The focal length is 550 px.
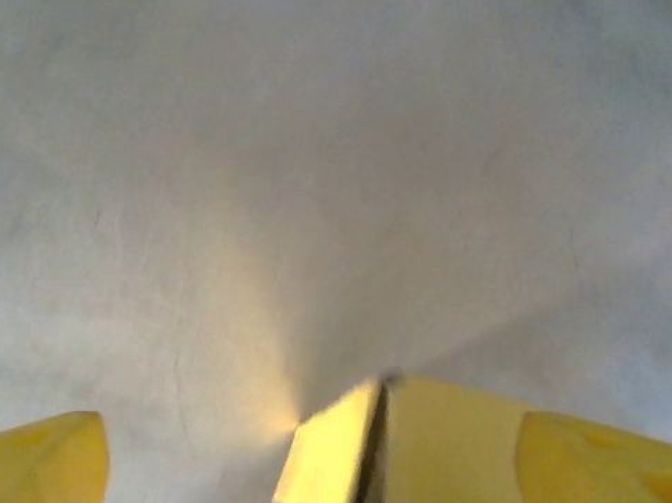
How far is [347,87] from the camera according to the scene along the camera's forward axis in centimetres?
13.9

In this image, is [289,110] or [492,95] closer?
[289,110]

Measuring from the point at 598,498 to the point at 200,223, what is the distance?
0.109 meters

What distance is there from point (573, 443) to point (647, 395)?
392 millimetres

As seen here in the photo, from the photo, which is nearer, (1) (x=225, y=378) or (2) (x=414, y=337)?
(1) (x=225, y=378)

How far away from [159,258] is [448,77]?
94mm

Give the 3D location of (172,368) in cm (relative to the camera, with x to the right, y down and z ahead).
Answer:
(-5.3, 3.8, 17.5)

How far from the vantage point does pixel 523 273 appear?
233 millimetres

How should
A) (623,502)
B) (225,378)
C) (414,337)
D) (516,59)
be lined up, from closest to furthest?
1. (623,502)
2. (516,59)
3. (225,378)
4. (414,337)

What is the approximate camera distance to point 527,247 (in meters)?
0.222

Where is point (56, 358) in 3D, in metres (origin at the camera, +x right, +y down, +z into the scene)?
(-0.080, 0.031, 0.152)

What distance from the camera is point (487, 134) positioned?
0.172 m

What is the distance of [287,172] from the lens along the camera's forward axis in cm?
14.8

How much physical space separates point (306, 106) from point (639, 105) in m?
0.130

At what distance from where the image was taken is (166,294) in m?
0.155

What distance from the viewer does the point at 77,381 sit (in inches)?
6.34

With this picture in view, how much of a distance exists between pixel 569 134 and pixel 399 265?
7.4cm

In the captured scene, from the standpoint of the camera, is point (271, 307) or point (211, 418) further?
point (211, 418)

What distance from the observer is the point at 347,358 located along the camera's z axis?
21.4 cm

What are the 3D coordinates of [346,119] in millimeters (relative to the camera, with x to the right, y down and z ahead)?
(3, -35, 146)

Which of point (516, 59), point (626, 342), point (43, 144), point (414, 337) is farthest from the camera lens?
point (626, 342)

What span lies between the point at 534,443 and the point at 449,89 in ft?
0.329

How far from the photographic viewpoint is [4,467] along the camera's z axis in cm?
7.0
